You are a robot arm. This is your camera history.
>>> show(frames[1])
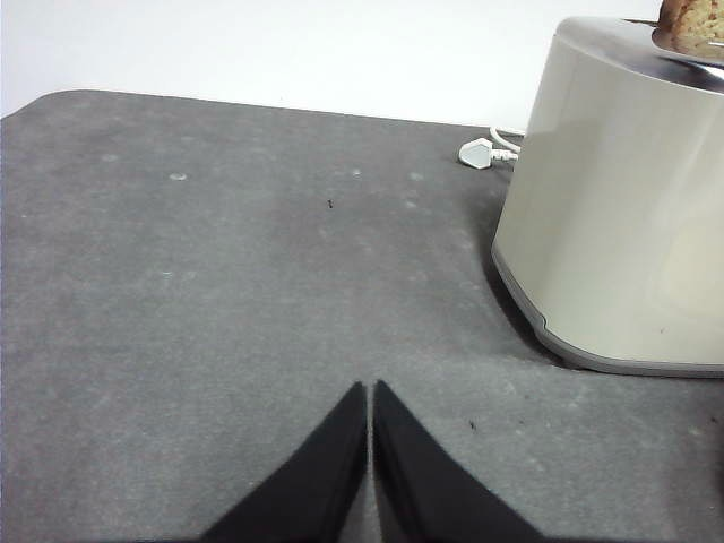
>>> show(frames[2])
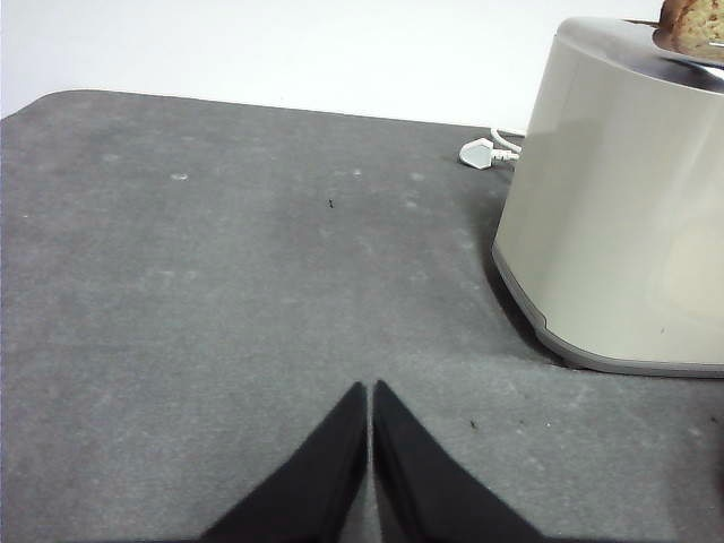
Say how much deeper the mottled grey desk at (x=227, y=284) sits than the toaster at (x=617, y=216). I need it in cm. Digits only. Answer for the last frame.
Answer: 9.3
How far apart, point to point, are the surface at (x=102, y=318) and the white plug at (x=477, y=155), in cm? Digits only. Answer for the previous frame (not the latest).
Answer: 43.9
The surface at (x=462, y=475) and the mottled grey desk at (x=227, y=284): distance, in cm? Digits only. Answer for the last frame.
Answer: 29.7
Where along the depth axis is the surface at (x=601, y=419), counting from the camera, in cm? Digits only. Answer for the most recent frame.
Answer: 29.1
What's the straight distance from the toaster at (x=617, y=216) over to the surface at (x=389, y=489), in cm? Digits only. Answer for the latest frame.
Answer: 21.4
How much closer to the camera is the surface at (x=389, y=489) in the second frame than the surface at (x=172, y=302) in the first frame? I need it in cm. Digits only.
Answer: 23.2
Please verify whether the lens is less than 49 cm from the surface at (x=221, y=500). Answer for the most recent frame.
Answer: yep
